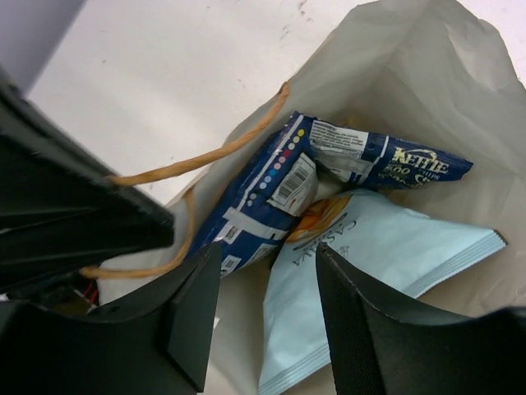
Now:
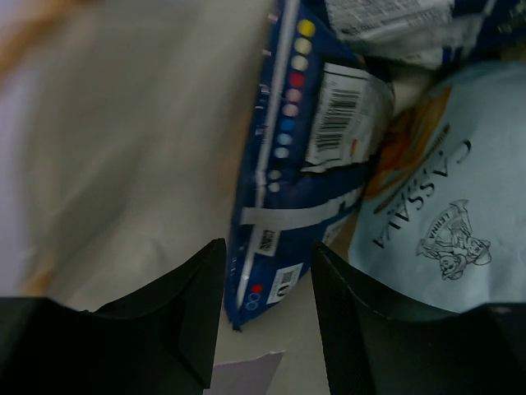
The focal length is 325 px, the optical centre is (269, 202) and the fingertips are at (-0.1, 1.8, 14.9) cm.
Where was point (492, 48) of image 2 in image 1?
[374, 184]
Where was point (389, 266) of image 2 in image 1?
[299, 276]
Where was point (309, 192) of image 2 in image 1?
[266, 217]
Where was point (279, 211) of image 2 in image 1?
[246, 216]
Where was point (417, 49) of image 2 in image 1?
[339, 167]
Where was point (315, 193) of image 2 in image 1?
[268, 219]
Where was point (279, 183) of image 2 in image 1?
[253, 201]
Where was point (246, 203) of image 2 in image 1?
[232, 205]
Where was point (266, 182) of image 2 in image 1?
[247, 198]
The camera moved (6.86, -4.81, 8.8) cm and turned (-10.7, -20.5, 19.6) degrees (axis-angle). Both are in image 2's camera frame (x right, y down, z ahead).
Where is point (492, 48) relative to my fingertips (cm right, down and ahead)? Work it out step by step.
Same point in image 1: (374, 184)
Lens distortion: small, but there's too little parallax to triangulate reliably
Estimated depth ~ 21.1 cm
Right of the camera ~ 14.7 cm
Down from the camera ~ -10.1 cm
Offset = (right, down, depth) - fingertips = (14.7, -10.1, 21.1) - (-0.1, 1.8, 14.9) = (14.8, -11.9, 6.2) cm
Would the fingertips close on that exact spot? no
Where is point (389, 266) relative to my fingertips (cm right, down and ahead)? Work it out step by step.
Same point in image 1: (299, 276)
Lens distortion: small
With the camera's turn undone = (299, 276) rotated by (10.7, 20.5, -19.6) degrees = (437, 183)
Parallax in y = 183 - 266 = -83 px
Pixels from centre = 183 - 202 = -19 px
Depth = (focal length * move down - pixels from centre * move ahead) / parallax = (325 * (-4.81) - (-19) * 8.8) / (-83) = (-1563.25 - (-167.2)) / (-83) = -1396.05 / (-83) = 16.8 cm
Right of the camera = (x - centre x) * depth / focal length = (389 - 269) * 16.8 / 325 = 6.2 cm
Down from the camera = (y - centre y) * depth / focal length = (266 - 202) * 16.8 / 325 = 3.3 cm
Offset = (right, down, depth) - fingertips = (6.2, 3.3, 16.8) - (-0.1, 1.8, 14.9) = (6.3, 1.5, 1.9) cm
Would the fingertips close on that exact spot? no
